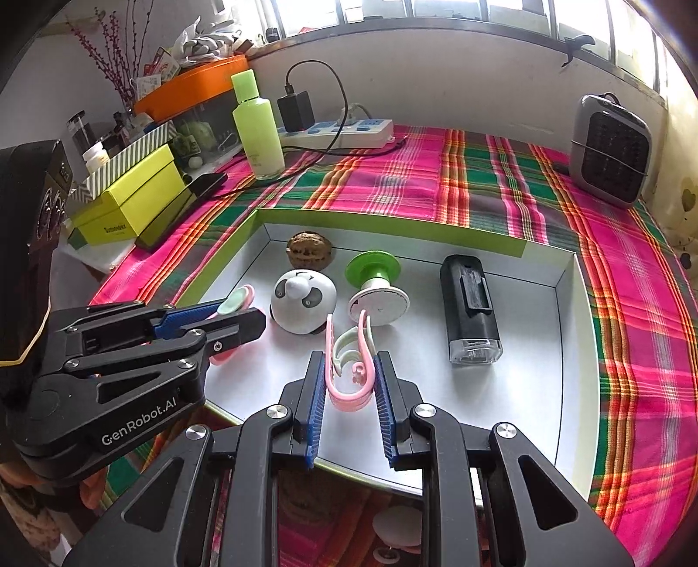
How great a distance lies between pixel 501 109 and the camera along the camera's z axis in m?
0.352

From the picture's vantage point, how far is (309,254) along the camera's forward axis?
179mm

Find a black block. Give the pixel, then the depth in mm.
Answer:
(469,314), 128 mm

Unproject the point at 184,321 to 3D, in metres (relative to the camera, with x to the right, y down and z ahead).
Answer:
(-0.090, 0.016, 0.129)

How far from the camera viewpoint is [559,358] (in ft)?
0.390

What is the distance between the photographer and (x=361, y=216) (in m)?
0.174

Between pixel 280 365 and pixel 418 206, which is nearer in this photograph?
pixel 280 365

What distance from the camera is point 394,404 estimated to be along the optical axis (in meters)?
0.080

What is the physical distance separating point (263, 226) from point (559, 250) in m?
0.224

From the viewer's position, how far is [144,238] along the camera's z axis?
28.7cm

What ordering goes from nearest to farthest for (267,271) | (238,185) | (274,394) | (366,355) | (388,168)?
(366,355), (274,394), (267,271), (388,168), (238,185)

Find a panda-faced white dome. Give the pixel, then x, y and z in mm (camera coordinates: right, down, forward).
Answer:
[303,300], at (-25, 4, 156)

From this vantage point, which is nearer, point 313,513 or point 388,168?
point 313,513

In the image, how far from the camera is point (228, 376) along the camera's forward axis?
0.495ft

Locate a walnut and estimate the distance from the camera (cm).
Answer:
(309, 250), 17.9 cm

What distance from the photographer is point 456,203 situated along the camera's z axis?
220 mm

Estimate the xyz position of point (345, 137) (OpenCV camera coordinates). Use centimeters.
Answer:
(-0.2, -22.1, 33.6)

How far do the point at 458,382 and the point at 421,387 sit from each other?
2.0 centimetres

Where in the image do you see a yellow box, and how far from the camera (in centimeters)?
(130, 204), 29.5 centimeters

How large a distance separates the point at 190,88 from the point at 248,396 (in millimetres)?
536

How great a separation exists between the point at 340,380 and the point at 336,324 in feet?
0.180
